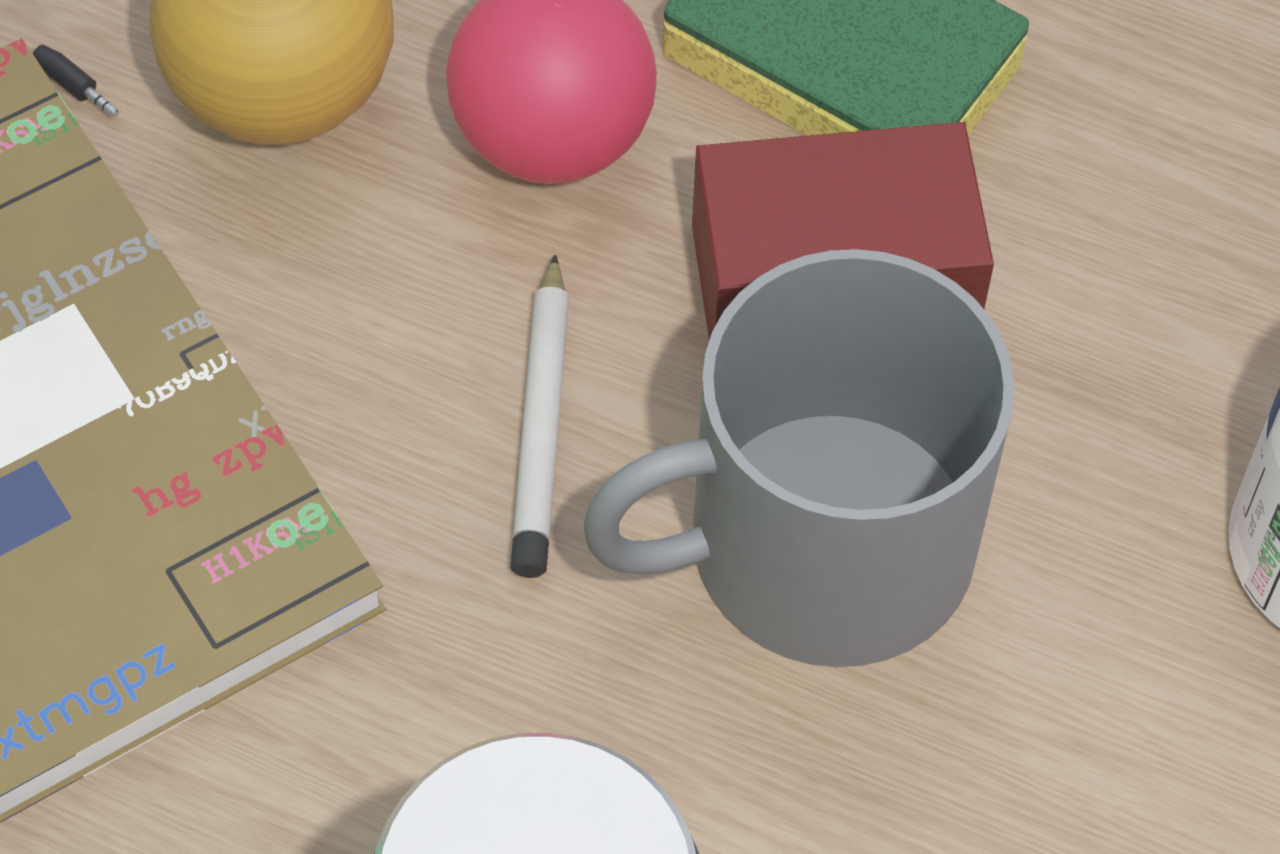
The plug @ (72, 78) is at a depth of 102 cm.
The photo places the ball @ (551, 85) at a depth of 96 cm.
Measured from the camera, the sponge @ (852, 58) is 101 cm away.
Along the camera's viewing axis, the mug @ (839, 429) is 96 cm out.
